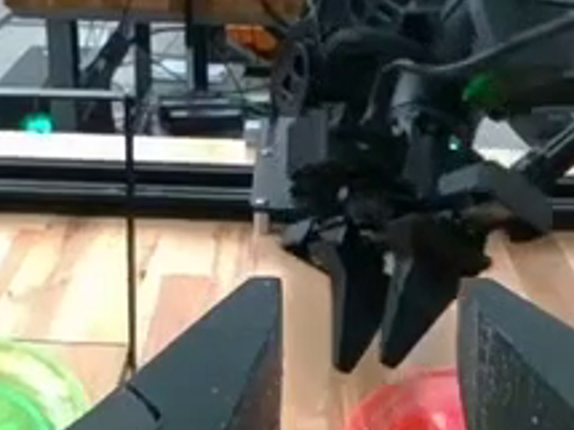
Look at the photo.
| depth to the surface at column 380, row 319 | 52 centimetres. |
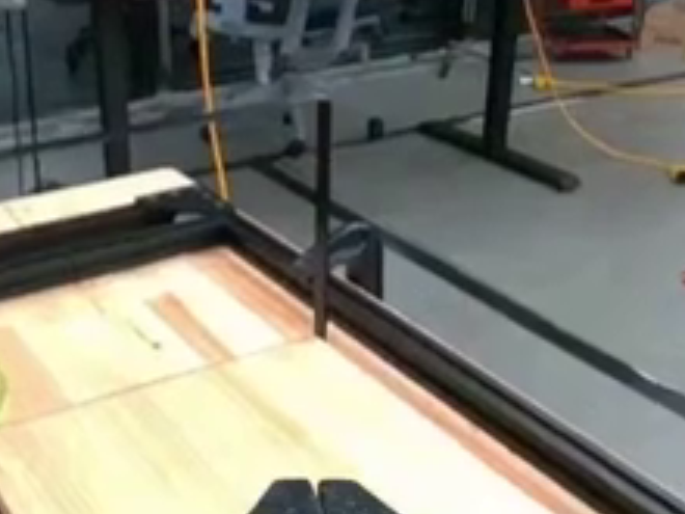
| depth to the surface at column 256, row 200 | 320 centimetres. |
